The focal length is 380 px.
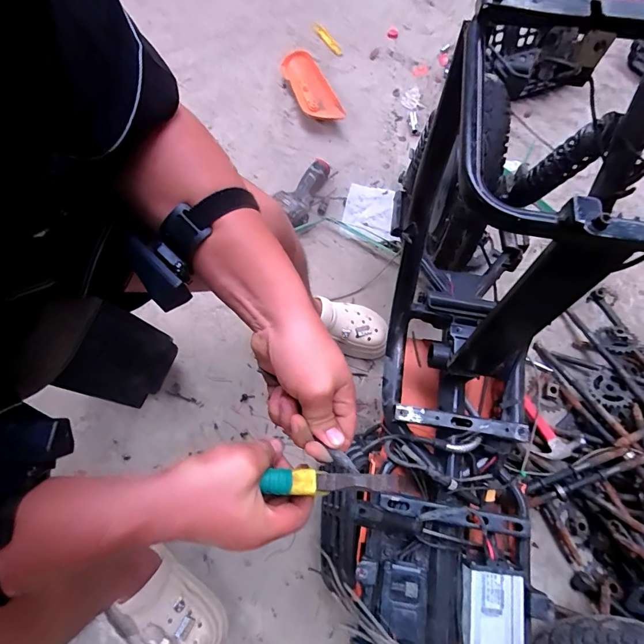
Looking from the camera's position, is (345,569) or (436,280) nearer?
(345,569)

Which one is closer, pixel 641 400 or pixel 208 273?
pixel 208 273

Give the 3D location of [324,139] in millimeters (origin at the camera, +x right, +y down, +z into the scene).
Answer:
(6, -551, 1156)

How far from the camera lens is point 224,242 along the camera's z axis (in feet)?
1.07

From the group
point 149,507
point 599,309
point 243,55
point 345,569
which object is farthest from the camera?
point 243,55

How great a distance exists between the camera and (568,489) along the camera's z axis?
0.76 m

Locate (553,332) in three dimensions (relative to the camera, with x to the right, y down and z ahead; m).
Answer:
(0.574, 0.025, 0.951)

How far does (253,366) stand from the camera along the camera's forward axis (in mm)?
909

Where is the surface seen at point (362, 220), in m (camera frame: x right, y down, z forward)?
(0.112, -0.278, 1.054)

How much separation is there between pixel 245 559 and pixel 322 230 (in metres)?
0.78

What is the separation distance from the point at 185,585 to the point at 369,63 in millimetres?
1486

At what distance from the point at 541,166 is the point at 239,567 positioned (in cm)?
90.2

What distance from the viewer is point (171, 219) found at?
0.32 meters

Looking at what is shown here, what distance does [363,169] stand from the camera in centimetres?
111.7

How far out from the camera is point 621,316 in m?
0.97

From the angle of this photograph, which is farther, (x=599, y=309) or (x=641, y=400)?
(x=599, y=309)

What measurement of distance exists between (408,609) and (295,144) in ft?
3.68

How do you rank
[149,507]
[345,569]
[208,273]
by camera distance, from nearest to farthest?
[149,507], [208,273], [345,569]

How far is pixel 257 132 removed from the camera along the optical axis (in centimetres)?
118.4

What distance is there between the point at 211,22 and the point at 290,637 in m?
1.83

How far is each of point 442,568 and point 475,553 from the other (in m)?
0.05

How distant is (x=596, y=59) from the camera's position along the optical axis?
1.334 ft

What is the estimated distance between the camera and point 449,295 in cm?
64.3
